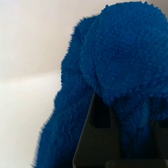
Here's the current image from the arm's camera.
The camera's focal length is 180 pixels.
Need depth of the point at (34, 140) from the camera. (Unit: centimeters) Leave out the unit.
16.7
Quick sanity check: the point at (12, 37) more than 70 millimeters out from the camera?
yes
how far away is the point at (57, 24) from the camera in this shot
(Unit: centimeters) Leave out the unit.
16.9
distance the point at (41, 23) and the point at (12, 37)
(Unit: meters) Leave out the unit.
0.030
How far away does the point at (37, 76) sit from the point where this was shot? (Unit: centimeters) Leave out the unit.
16.9
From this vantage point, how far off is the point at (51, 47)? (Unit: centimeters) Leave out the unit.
16.8
